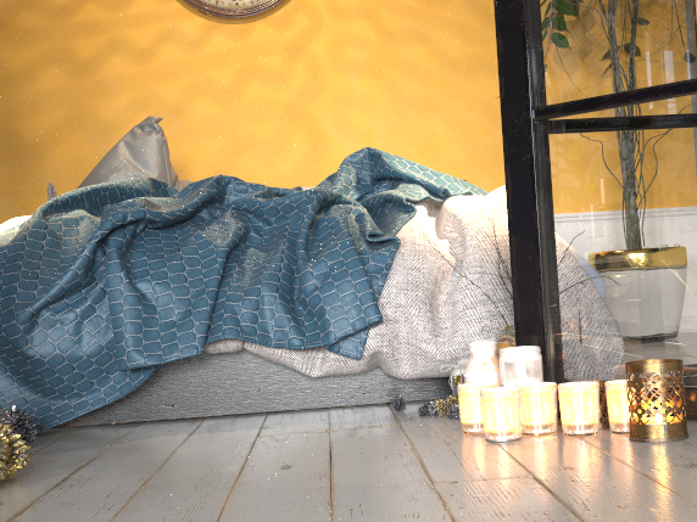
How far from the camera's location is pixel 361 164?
10.9 feet

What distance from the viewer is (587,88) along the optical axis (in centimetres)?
220

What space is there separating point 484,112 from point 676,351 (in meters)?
3.06

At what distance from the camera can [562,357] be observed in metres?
2.26

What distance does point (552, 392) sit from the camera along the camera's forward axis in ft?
6.77

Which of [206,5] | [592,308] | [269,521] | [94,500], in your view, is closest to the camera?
[269,521]

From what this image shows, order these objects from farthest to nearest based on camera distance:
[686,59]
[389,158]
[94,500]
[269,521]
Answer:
[389,158] → [686,59] → [94,500] → [269,521]

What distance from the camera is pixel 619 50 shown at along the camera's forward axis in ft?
7.05

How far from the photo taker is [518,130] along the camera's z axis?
2315 millimetres

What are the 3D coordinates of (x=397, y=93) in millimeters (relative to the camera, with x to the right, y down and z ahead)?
(231, -780, 5004)

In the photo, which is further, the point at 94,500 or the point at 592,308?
the point at 592,308

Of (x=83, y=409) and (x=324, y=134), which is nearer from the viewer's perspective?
(x=83, y=409)

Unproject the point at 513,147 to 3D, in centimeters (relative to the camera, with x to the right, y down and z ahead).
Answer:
(36, -25, 232)

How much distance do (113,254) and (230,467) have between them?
899 mm

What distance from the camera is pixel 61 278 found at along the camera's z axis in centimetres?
266

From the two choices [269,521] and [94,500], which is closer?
[269,521]

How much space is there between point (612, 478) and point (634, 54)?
0.94 metres

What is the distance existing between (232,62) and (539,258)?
9.86 feet

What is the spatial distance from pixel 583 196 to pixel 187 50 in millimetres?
3137

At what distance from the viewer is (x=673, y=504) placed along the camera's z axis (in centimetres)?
138

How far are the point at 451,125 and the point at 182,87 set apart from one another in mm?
1239

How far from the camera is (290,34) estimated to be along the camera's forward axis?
500cm

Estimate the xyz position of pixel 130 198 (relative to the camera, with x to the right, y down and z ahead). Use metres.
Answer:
(-0.63, -0.18, 3.20)
